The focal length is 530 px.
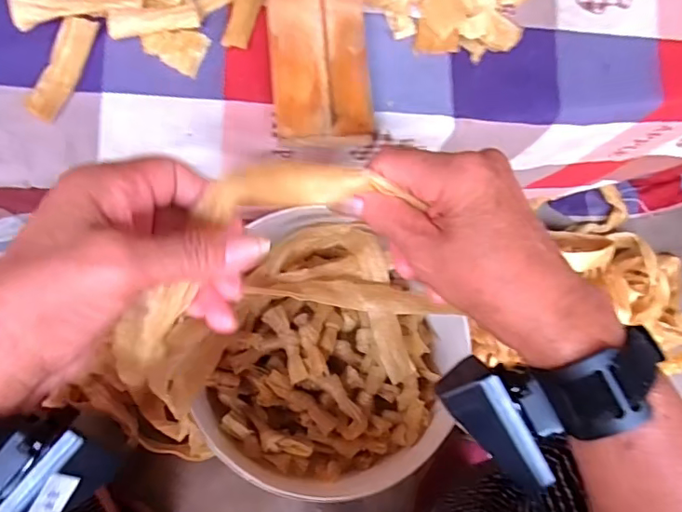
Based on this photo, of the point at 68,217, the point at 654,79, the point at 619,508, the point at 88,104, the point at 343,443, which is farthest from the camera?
the point at 343,443

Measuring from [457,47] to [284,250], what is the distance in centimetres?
20.3

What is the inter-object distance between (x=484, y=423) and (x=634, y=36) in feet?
1.026

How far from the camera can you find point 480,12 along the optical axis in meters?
0.380

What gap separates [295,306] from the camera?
50.2 centimetres

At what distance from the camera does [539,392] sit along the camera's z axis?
248 millimetres

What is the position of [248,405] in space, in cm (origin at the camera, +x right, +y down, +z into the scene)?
(-8.7, 14.3, 48.8)

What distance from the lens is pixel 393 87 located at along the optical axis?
0.374 m

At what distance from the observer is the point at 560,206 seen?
75.7 cm

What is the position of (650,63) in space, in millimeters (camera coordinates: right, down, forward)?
(221, -135, 396)

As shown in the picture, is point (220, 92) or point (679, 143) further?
point (679, 143)

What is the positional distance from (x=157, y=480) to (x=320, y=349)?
336 millimetres

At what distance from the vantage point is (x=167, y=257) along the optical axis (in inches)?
8.44

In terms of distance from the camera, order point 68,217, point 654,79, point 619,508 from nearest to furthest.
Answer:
point 68,217
point 619,508
point 654,79

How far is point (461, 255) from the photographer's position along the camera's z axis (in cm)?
24.6

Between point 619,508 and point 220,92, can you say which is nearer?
point 619,508

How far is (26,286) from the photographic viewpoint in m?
0.193

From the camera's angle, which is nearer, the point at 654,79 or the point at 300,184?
the point at 300,184

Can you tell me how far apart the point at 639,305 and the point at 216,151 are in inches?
22.21

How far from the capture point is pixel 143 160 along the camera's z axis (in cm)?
24.3

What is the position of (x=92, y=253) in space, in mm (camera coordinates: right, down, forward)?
(-93, 0, 197)

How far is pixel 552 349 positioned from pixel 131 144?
10.90 inches

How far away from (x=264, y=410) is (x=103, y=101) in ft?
0.950
